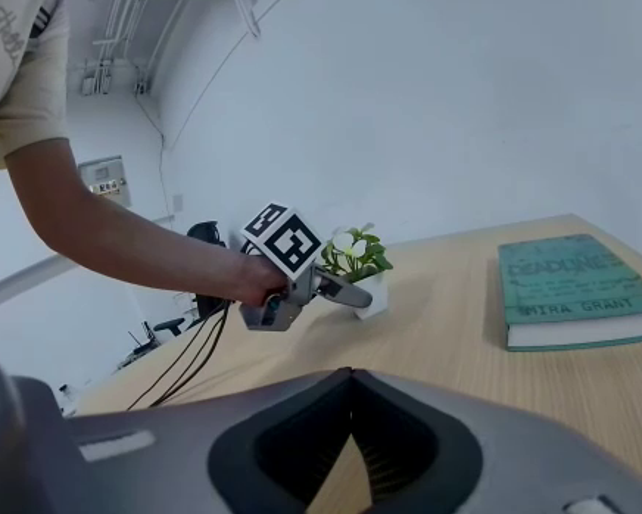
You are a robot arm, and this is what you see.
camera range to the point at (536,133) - 42.0 cm.
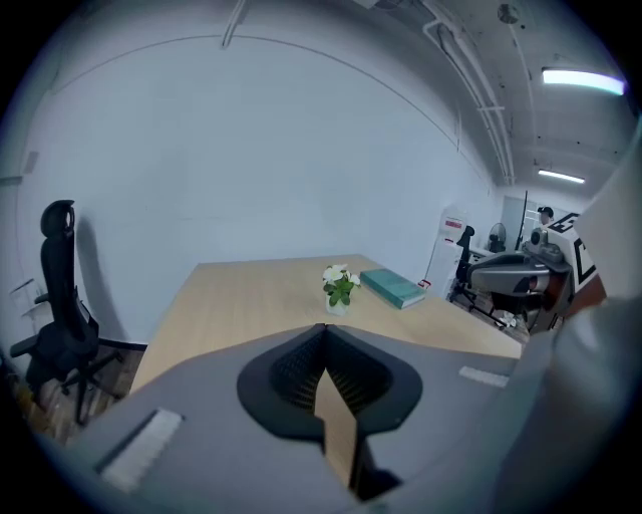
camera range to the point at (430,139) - 108.0 cm.
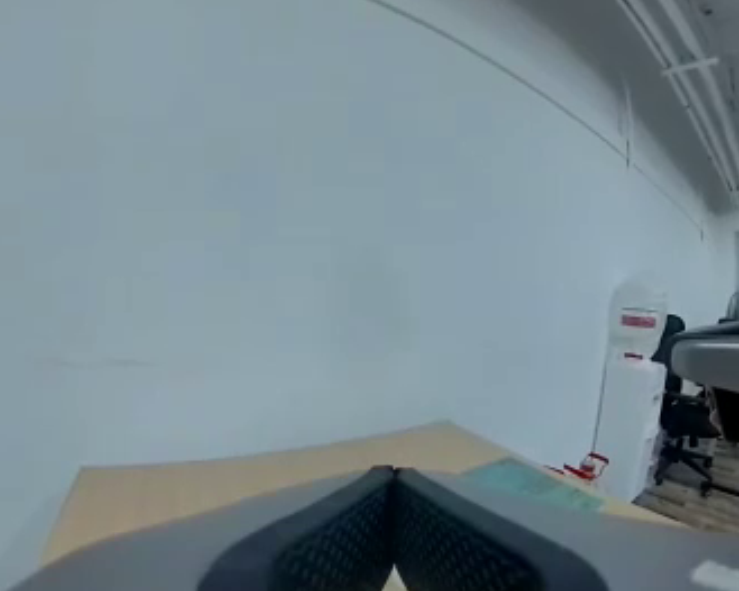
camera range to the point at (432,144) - 101.1 cm.
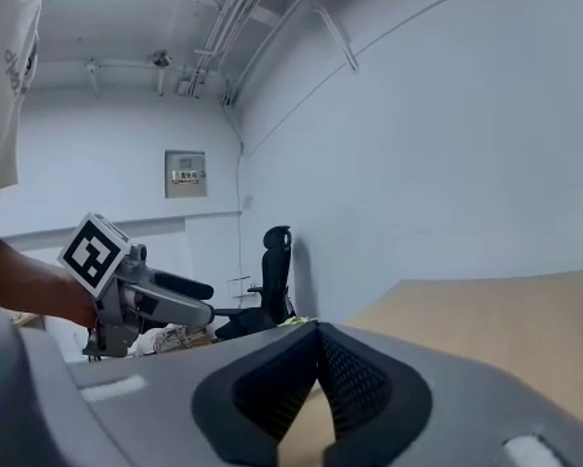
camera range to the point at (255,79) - 184.9 cm.
